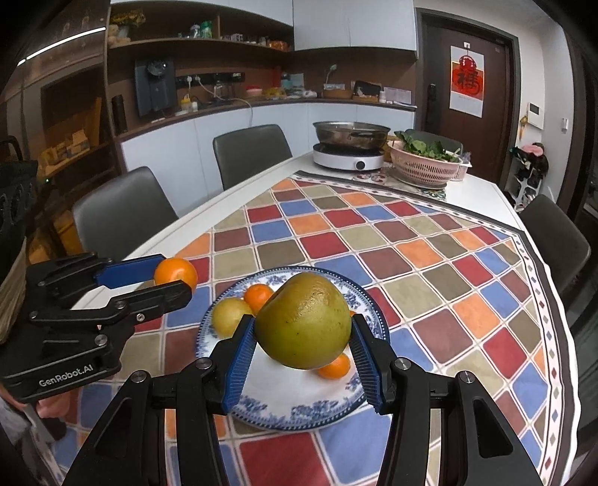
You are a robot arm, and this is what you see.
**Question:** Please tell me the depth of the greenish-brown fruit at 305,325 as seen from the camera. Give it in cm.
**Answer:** Around 9.8 centimetres.

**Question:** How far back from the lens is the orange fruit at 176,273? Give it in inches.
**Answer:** Around 5.4 inches.

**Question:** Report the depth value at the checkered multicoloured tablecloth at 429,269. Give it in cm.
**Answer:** Estimated at 33.5 centimetres.

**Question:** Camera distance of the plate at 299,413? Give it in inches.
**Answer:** Somewhere near 6.9 inches.

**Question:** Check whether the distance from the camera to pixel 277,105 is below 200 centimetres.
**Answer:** Yep.

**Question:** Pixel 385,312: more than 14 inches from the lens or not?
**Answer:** Nope.

